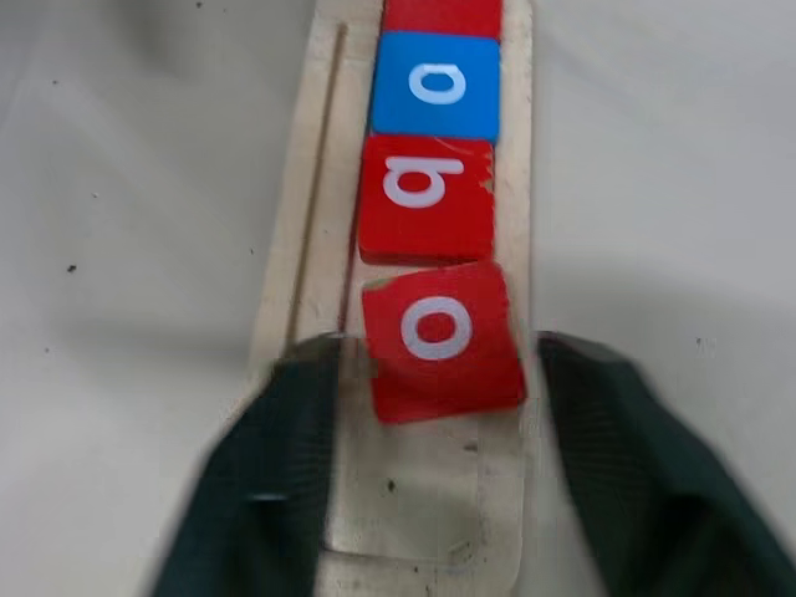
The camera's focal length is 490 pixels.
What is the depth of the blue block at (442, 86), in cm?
12.2
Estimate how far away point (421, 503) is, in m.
0.098
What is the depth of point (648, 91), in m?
0.138
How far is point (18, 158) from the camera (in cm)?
12.7
